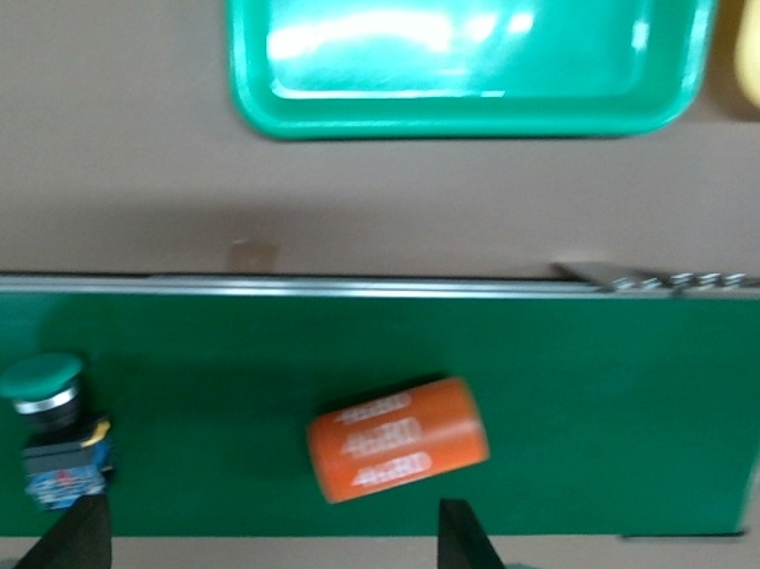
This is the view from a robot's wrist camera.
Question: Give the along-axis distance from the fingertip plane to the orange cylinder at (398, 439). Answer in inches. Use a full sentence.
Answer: To be level with the orange cylinder at (398, 439), the gripper must still advance 4.5 in.

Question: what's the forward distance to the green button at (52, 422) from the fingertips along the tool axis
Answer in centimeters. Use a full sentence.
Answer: The forward distance from the fingertips along the gripper's pointing direction to the green button at (52, 422) is 12.2 cm.

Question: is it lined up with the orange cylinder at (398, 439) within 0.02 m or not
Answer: no

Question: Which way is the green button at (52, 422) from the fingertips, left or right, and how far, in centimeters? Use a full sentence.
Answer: Measured sideways from the fingers, the position of the green button at (52, 422) is 12.3 cm to the left.

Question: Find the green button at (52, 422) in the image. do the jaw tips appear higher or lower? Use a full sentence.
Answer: The jaw tips are lower in the image.

